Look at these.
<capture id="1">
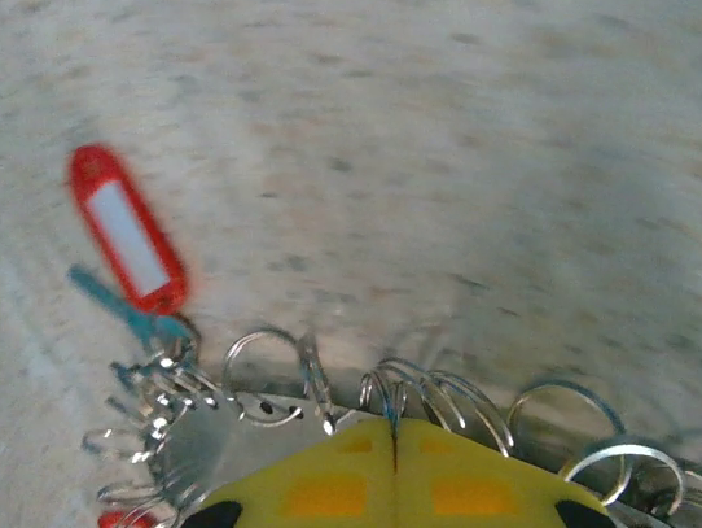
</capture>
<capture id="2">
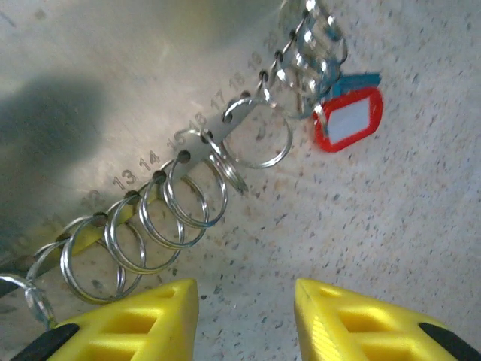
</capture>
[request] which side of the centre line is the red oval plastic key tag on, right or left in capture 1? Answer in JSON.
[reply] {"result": "left"}
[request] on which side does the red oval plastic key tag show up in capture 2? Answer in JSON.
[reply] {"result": "right"}
